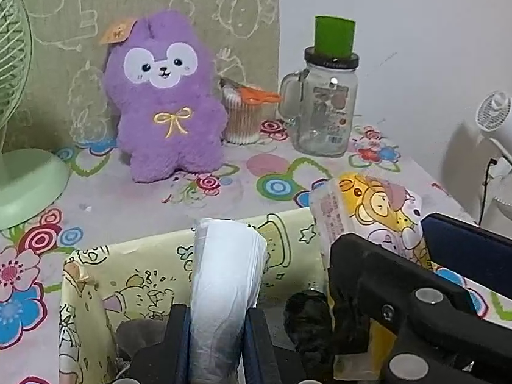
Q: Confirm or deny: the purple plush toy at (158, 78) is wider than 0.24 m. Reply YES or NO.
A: NO.
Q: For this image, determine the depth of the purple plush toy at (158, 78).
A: It's roughly 41.5 cm from the lens.
